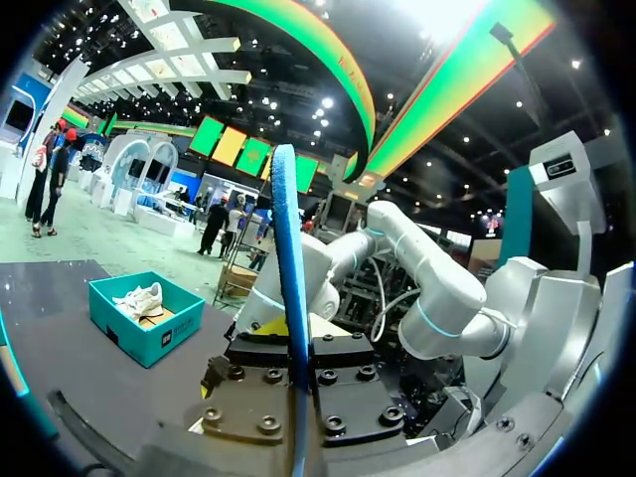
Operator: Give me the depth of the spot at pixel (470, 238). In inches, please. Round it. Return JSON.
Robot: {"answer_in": 226}
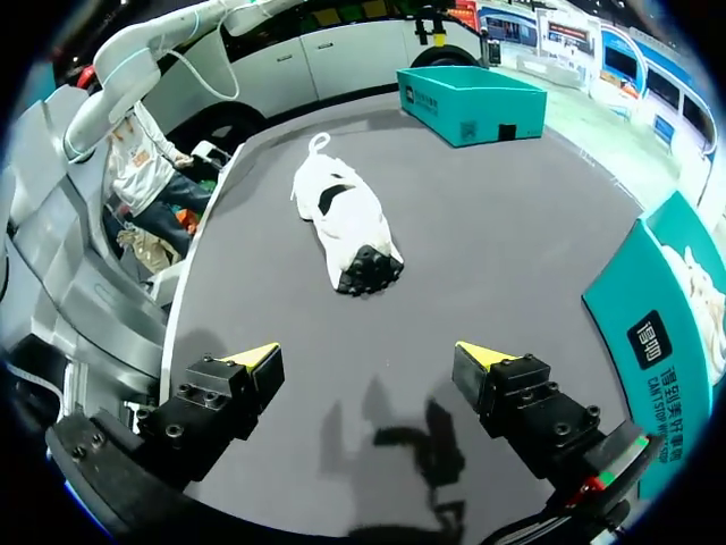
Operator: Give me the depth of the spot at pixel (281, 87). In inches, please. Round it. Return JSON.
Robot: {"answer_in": 76}
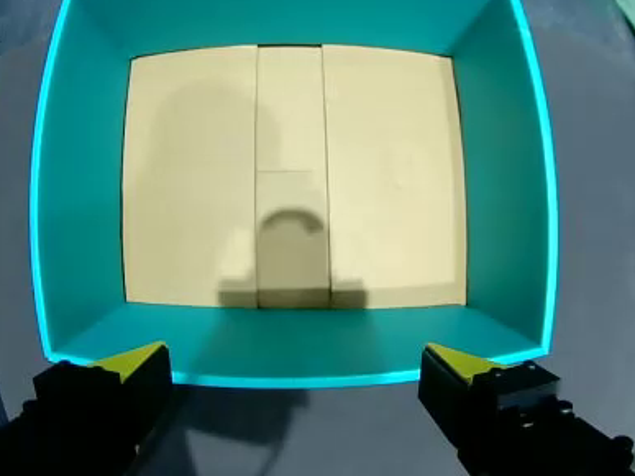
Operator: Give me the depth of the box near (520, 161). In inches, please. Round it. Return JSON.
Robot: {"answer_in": 9}
